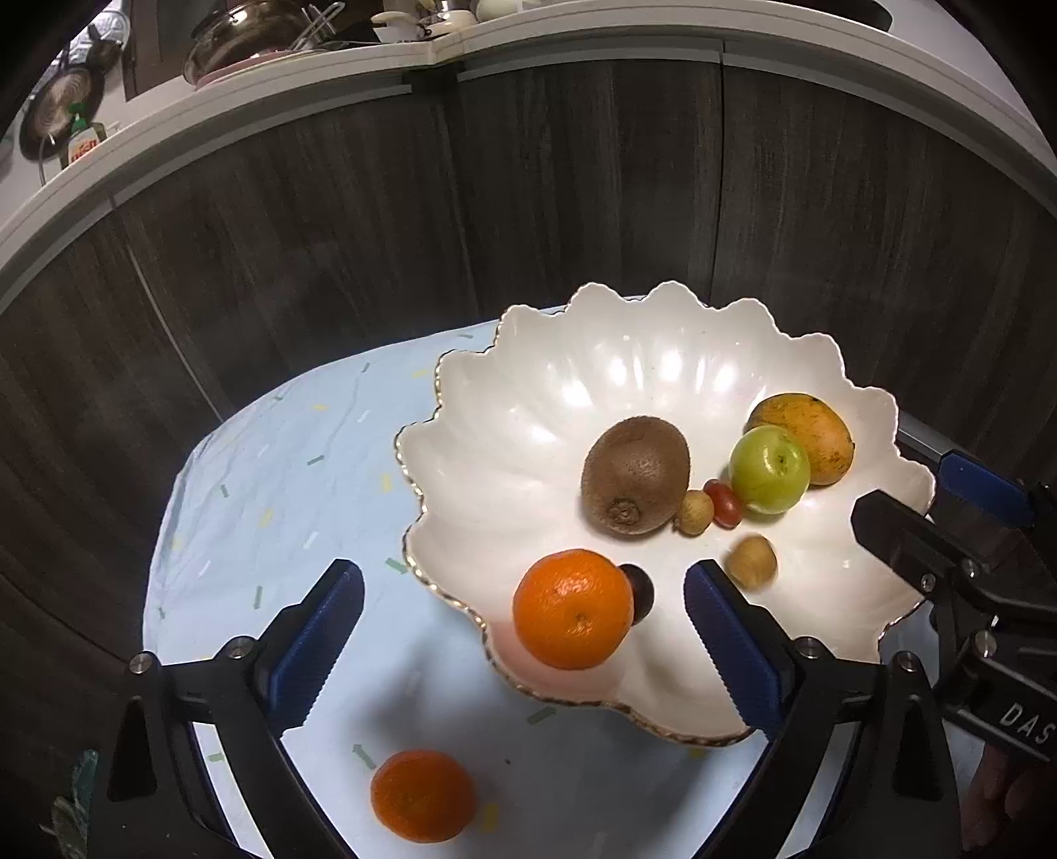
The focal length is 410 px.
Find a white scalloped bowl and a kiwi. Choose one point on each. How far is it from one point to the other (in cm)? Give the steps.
White scalloped bowl: pixel (493, 466), depth ≈ 23.7 cm
Kiwi: pixel (636, 469), depth ≈ 18.3 cm
Difference in the image plane ≈ 7.0 cm
Depth difference = 23.7 − 18.3 = 5.4 cm
Total distance = √(difference in the image plane² + depth difference²) = √(7.0² + 5.4²) = 8.8 cm
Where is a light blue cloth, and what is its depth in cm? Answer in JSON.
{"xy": [298, 484], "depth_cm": 26.8}
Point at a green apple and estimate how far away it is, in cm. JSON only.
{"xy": [768, 460], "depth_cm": 18.2}
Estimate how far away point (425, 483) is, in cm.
18.6
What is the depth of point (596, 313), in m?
0.277
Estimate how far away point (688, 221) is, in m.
0.361
